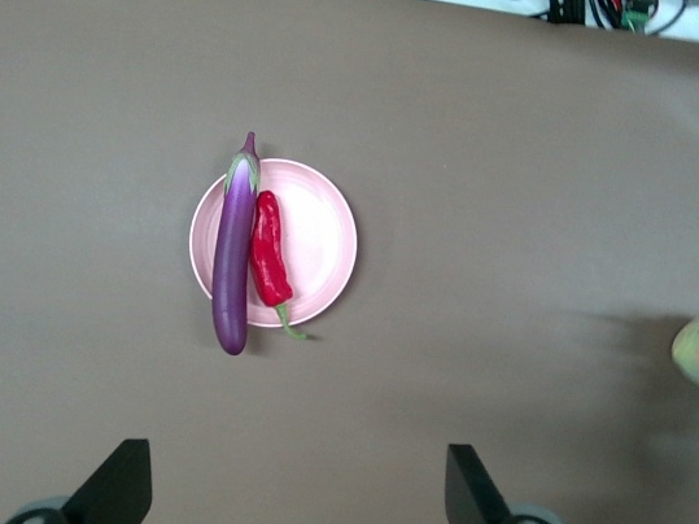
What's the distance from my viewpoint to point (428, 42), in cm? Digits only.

62.3

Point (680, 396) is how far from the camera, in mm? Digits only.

609

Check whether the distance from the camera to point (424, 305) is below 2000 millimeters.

yep

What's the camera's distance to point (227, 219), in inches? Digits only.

21.8

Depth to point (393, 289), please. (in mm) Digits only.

615

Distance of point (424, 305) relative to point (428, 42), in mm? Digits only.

320

